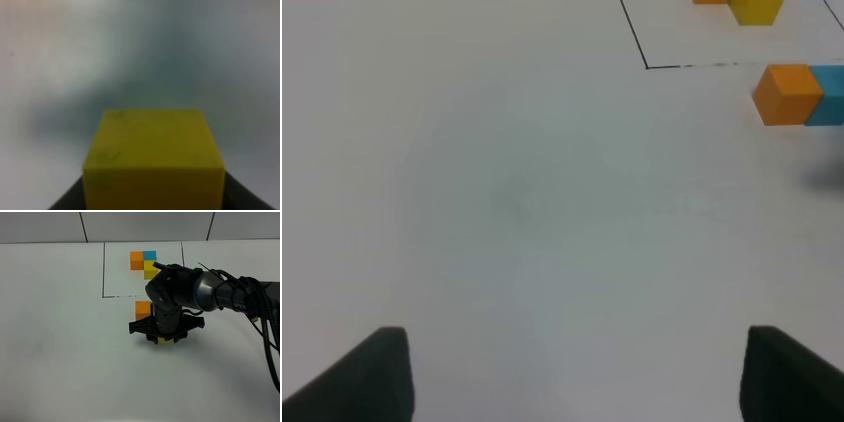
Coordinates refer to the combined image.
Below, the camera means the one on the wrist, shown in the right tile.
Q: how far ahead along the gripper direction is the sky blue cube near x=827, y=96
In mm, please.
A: 368
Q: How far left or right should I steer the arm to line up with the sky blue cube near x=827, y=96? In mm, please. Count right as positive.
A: 225
